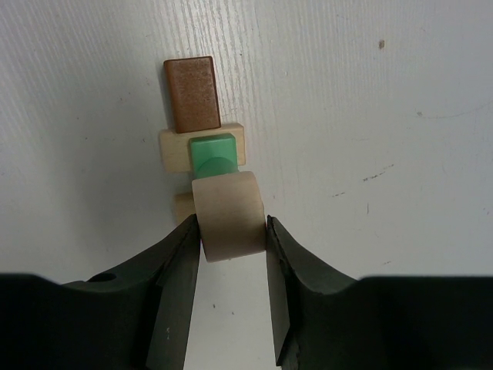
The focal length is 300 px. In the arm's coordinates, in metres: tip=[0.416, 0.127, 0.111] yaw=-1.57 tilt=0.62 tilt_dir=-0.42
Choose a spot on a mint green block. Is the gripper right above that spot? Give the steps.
Mint green block: at (213, 153)
Where the gripper would land: (233, 223)
Gap right in the picture ≈ 0.002 m
Gap up in the picture ≈ 0.021 m
Picture right, in the arm's axes = (cos(yaw), sin(yaw)) = (cos(-1.57), sin(-1.57)) = (0.001, -1.000)
Picture up, in the arm's axes = (-sin(yaw), cos(yaw)) = (1.000, 0.001)
Move = gap right × picture right + gap up × picture up = 0.002 × (0.001, -1.000) + 0.021 × (1.000, 0.001) = (0.021, -0.002) m
Goal = tip + move = (0.416, 0.127) + (0.021, -0.002) = (0.437, 0.125) m
Length of the move = √(0.021² + (-0.002)²) = 0.021 m
Lined up (within 0.02 m)? 0.021 ≥ 0.02, so no
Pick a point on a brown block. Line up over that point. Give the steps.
Brown block: at (192, 92)
Where the gripper would land: (233, 223)
Gap right in the picture ≈ -0.011 m
Gap up in the picture ≈ 0.060 m
Picture right, in the arm's axes = (cos(yaw), sin(yaw)) = (cos(-1.57), sin(-1.57)) = (0.001, -1.000)
Picture up, in the arm's axes = (-sin(yaw), cos(yaw)) = (1.000, 0.001)
Move = gap right × picture right + gap up × picture up = -0.011 × (0.001, -1.000) + 0.060 × (1.000, 0.001) = (0.060, 0.011) m
Goal = tip + move = (0.416, 0.127) + (0.060, 0.011) = (0.476, 0.138) m
Length of the move = √(0.060² + 0.011²) = 0.061 m
Lined up before the move (within 0.02 m)? 0.061 ≥ 0.02, so no
